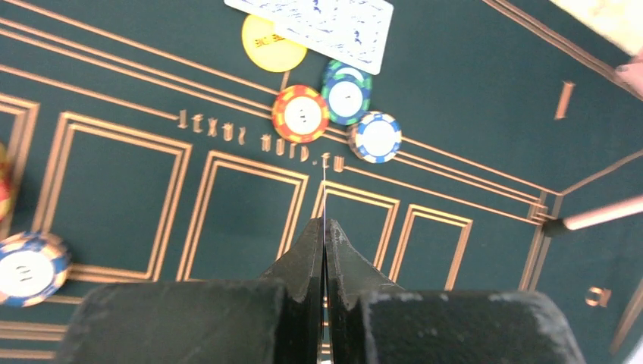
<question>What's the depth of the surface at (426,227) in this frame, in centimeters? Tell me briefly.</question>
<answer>The surface at (426,227) has a depth from the camera of 32.0 cm.</answer>
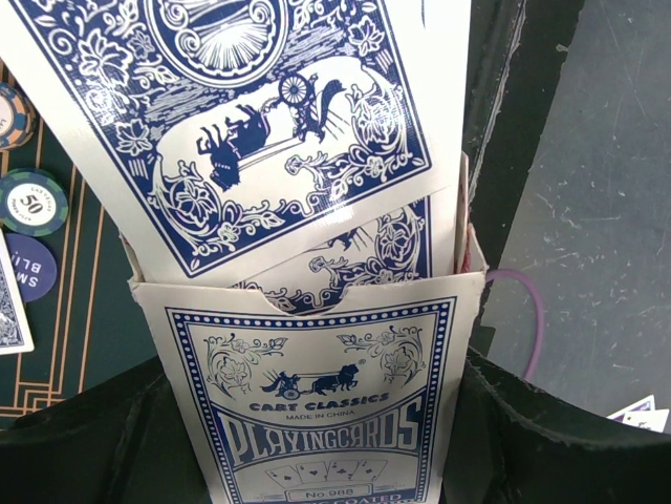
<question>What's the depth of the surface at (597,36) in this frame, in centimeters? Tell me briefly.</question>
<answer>The surface at (597,36) has a depth from the camera of 34.9 cm.</answer>
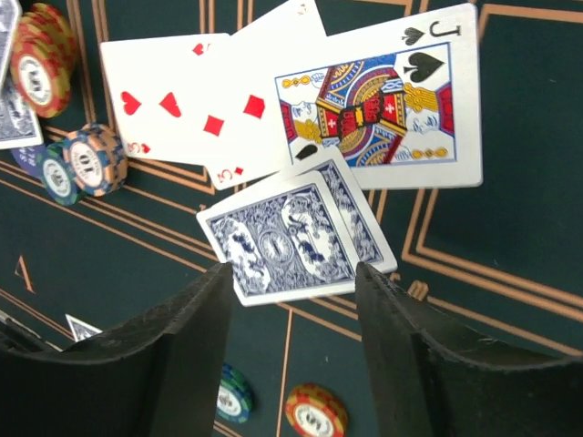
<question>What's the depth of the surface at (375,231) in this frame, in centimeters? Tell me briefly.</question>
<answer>The surface at (375,231) has a depth from the camera of 17.8 cm.</answer>
